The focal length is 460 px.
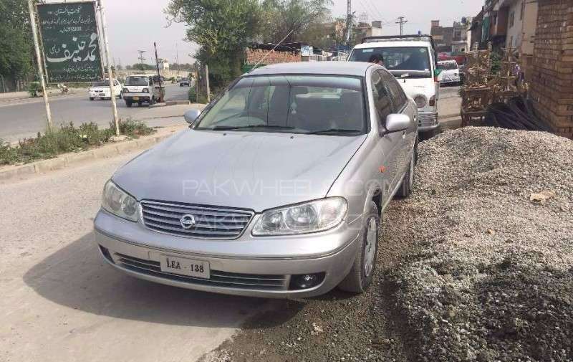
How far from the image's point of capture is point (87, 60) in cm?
975

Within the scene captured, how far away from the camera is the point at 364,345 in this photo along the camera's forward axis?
2.75m

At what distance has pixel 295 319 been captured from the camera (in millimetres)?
3064

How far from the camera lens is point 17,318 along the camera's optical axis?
3090 mm

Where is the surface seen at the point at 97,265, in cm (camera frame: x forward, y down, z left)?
(388, 71, 160)

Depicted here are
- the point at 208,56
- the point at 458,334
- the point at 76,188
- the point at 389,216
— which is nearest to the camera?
the point at 458,334

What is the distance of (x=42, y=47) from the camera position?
9742mm

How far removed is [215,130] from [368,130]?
4.27ft

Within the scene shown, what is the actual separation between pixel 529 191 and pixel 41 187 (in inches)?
248

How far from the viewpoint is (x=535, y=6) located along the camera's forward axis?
2055 cm

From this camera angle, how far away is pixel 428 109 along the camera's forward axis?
8.73 m

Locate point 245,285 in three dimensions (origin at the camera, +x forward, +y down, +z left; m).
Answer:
(2.77, 0.63, 0.25)

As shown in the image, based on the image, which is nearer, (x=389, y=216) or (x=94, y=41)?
(x=389, y=216)

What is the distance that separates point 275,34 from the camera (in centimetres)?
4897

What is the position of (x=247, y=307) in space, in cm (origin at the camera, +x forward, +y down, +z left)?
(321, 89, 27)

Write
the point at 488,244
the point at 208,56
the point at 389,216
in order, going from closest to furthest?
the point at 488,244 → the point at 389,216 → the point at 208,56

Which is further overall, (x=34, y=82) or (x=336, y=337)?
(x=34, y=82)

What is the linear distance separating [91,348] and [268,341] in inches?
41.9

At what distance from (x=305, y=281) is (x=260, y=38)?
2926cm

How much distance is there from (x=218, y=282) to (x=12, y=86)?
149 ft

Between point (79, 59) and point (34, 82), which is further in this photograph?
point (34, 82)

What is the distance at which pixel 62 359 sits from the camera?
2.66 meters

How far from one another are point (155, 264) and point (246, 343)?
0.75 m
